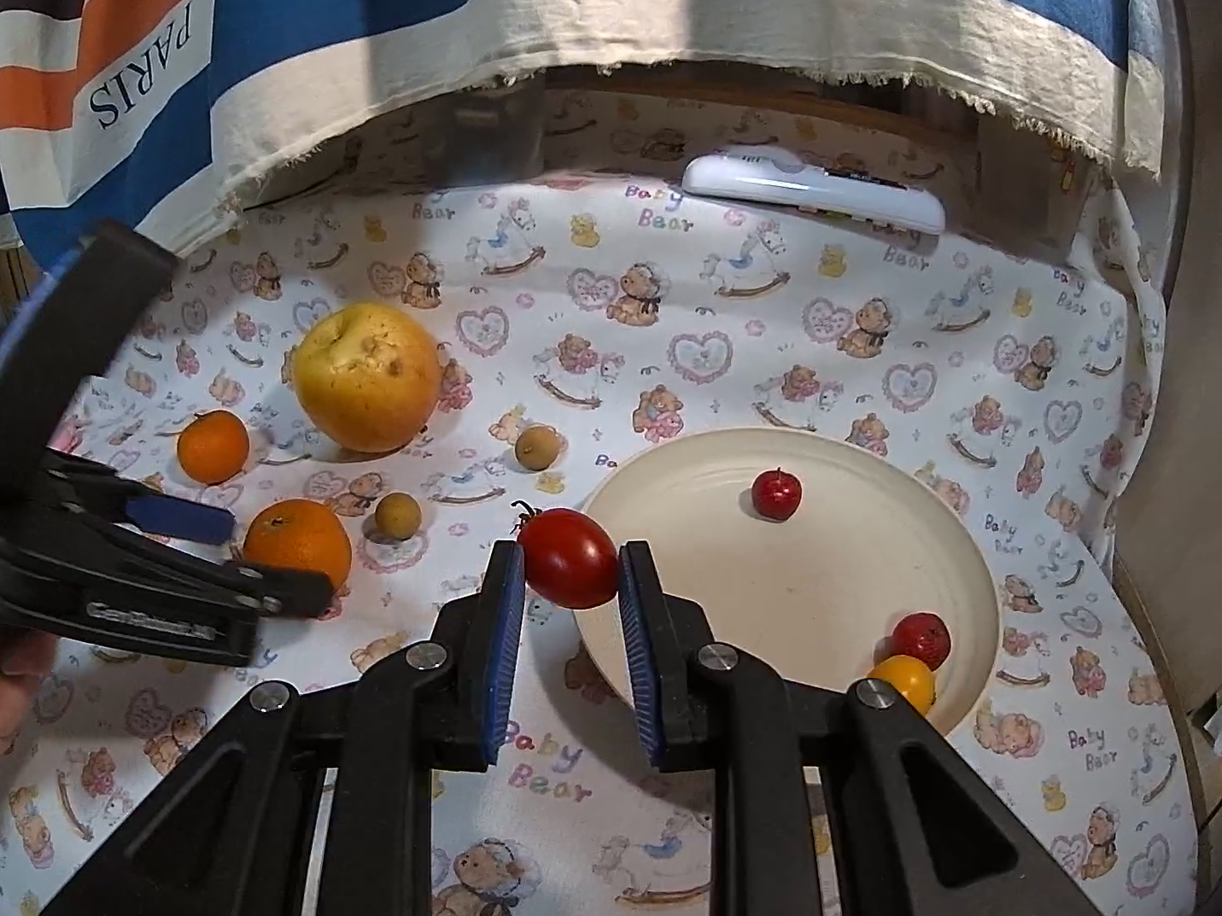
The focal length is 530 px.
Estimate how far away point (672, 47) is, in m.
0.206
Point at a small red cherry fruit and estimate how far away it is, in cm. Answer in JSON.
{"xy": [775, 495], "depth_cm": 24.0}
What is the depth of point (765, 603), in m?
0.203
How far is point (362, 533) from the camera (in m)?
0.248
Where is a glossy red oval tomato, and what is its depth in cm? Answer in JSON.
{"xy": [568, 557], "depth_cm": 11.7}
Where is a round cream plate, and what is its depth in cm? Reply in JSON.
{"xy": [827, 587], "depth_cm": 20.5}
